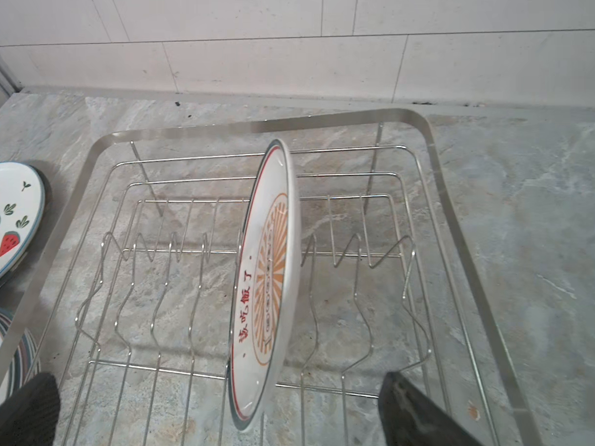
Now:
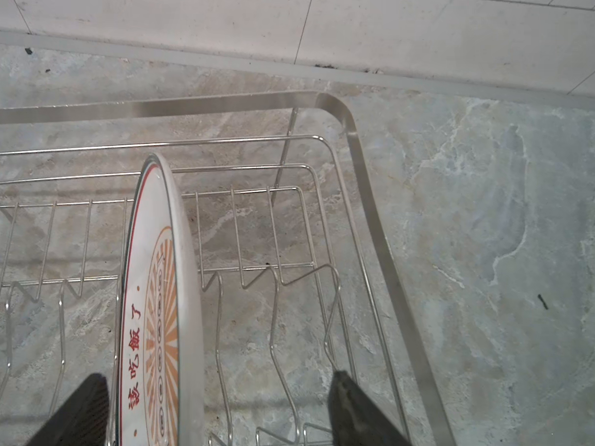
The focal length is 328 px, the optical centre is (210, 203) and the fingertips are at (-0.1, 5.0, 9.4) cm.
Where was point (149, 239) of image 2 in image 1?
[265, 204]
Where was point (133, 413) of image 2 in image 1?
[242, 344]
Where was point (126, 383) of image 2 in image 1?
[237, 327]
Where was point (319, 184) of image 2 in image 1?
[407, 193]
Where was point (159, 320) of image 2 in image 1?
[269, 261]
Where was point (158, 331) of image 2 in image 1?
[267, 269]
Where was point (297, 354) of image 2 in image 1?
[385, 335]
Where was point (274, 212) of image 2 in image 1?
[366, 218]
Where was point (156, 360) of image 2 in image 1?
[265, 290]
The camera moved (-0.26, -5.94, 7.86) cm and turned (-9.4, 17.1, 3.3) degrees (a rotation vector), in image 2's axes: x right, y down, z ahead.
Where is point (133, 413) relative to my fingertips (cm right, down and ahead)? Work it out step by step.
In image 1: (242, 344)
Lens distortion: small
With the camera's turn undone = (242, 344) rotated by (9.4, -17.1, -3.3) degrees = (150, 286)
Disparity in y = 286 - 413 = -127 px
Pixels from centre = 286 - 203 = 83 px
Depth = (focal length * move down - pixels from centre * move ahead) / disparity = (328 * (-5.94) - 83 * 7.86) / (-127) = (-1948.32 - 652.38) / (-127) = -2600.7 / (-127) = 20.5 cm
Right of the camera ≈ -4.8 cm
Down from the camera ≈ 12.2 cm
From the fingertips = (right, down, depth) - fingertips = (-4.8, 12.2, 20.5) - (-0.1, 5.0, 9.4) = (-4.7, 7.2, 11.1) cm
Between the fingers? no
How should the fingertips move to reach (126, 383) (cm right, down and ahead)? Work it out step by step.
In image 1: (237, 327)
Lens distortion: small
With the camera's turn undone = (237, 327) rotated by (9.4, -17.1, -3.3) degrees = (144, 271)
Disparity in y = 271 - 383 = -112 px
Pixels from centre = 271 - 203 = 68 px
Depth = (focal length * move down - pixels from centre * move ahead) / disparity = (328 * (-5.94) - 68 * 7.86) / (-112) = (-1948.32 - 534.48) / (-112) = -2482.8 / (-112) = 22.2 cm
Right of the camera ≈ -5.6 cm
Down from the camera ≈ 11.4 cm
From the fingertips = (right, down, depth) - fingertips = (-5.6, 11.4, 22.2) - (-0.1, 5.0, 9.4) = (-5.5, 6.4, 12.8) cm
Between the fingers? no
